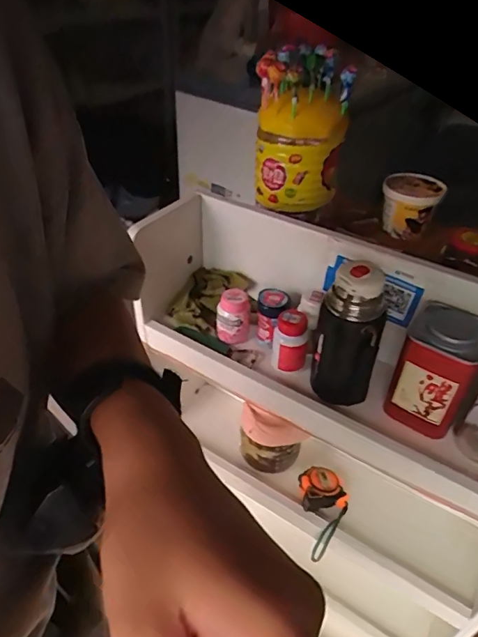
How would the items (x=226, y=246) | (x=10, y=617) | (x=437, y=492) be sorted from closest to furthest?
(x=10, y=617), (x=437, y=492), (x=226, y=246)

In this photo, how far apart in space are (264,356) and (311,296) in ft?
0.374

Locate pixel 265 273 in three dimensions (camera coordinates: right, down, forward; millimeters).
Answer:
(41, -68, 701)

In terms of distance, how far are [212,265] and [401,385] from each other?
0.342 metres

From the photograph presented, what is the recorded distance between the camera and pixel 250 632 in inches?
5.17

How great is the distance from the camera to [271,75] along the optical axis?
24.75 inches

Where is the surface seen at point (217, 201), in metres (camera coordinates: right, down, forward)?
(-0.030, -0.167, 0.659)

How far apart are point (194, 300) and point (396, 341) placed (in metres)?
0.301

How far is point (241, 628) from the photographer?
0.133 meters

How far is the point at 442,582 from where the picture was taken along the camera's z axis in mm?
659

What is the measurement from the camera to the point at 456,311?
0.520 metres

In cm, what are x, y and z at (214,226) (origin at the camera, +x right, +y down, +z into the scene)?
(-3.6, -13.7, 69.1)

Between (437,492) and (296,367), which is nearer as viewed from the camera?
(437,492)

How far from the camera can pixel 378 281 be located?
19.65 inches

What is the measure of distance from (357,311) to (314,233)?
144 mm

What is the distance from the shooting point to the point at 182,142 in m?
1.838

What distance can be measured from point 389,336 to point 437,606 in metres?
0.391

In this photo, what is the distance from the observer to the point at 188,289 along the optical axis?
710mm

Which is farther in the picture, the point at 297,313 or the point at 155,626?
the point at 297,313

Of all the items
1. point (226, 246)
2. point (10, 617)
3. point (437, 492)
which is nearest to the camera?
point (10, 617)

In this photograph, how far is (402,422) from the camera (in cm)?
58.5

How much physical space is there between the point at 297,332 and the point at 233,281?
0.157m
